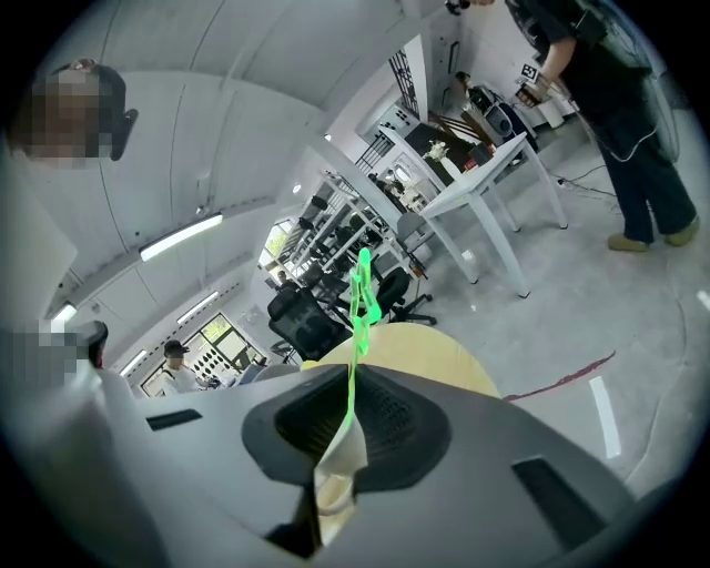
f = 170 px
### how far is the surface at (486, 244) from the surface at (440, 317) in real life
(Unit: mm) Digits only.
1063

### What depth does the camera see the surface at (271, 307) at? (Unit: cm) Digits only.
143.3

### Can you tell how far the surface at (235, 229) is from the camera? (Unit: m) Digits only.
2.876

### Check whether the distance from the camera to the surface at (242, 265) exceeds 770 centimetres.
No.

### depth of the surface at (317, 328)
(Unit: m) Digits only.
1.431

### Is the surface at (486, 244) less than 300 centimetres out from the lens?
Yes.

